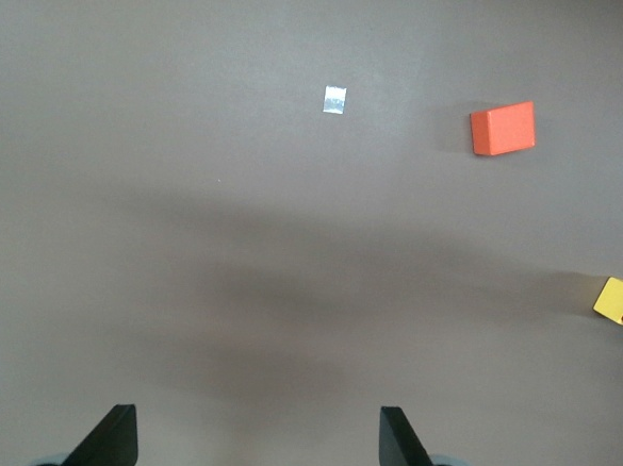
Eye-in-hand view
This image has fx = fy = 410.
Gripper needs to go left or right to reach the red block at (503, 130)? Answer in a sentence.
Relative to my fingers, the red block at (503, 130) is on my right.
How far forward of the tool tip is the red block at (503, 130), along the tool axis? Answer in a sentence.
The forward offset of the red block at (503, 130) from the gripper's fingertips along the gripper's axis is 30.9 centimetres.
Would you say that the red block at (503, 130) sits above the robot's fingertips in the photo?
Yes.
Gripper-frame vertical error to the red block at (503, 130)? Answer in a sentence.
From the hand camera's perspective, the red block at (503, 130) is offset from the gripper centerline by 18.0 centimetres up.
